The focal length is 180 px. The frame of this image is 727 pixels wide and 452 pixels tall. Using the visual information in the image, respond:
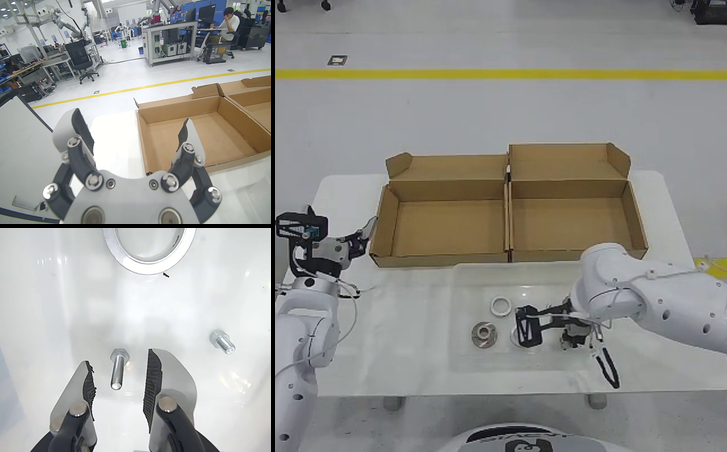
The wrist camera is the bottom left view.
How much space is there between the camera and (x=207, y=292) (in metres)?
0.126

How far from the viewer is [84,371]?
10.9 cm

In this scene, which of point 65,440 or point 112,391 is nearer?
point 65,440

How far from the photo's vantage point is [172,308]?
5.18 inches

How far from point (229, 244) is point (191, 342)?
6.8 centimetres

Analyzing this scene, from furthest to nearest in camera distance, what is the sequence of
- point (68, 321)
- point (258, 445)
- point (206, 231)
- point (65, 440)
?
point (258, 445), point (68, 321), point (206, 231), point (65, 440)

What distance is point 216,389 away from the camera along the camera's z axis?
16.5 centimetres

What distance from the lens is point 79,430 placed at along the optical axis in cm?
7.1

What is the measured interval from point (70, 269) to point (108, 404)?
124 millimetres

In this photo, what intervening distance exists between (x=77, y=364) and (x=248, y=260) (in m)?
0.147

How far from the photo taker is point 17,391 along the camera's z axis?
0.169 m

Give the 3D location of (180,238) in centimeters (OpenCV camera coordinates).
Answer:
(2.4, -5.5, 10.4)

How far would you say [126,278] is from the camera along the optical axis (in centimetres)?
12.3

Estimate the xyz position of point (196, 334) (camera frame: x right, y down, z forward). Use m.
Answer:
(0.045, -0.004, 0.140)

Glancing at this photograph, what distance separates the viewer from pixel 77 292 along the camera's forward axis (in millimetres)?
128

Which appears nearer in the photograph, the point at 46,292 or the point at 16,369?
the point at 46,292

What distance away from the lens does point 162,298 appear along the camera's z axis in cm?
12.8

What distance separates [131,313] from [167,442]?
0.294ft

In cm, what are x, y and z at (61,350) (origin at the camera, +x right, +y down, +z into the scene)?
(-6.4, 0.9, 14.9)

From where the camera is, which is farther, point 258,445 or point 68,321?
point 258,445

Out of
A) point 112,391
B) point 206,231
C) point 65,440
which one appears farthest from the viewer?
point 112,391
